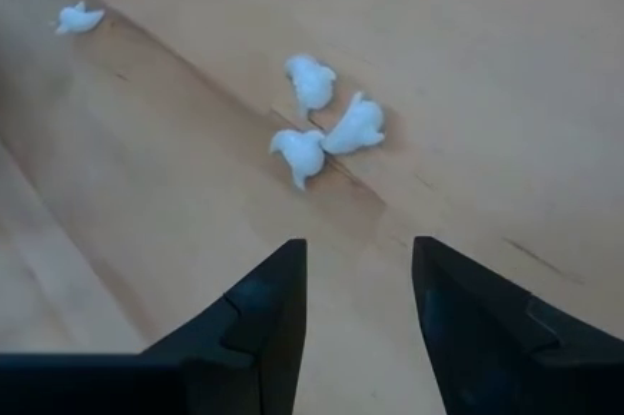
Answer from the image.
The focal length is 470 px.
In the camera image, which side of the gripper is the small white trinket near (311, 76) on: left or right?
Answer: left
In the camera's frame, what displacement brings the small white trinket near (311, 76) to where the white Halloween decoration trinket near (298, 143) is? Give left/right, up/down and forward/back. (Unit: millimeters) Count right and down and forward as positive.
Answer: (-5, 27, 0)
